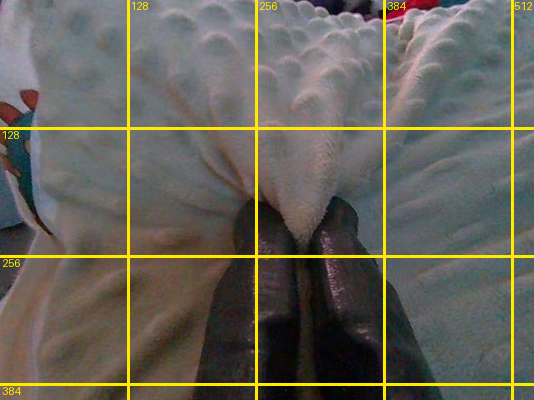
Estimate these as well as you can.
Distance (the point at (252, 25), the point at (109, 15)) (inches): 2
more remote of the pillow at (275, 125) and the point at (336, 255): pillow at (275, 125)
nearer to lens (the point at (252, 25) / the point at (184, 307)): point at (184, 307)
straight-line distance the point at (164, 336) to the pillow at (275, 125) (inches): 2
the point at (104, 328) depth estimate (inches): 3
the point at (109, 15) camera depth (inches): 4
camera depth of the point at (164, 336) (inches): 3
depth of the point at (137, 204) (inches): 4
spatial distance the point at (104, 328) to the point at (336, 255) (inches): 2
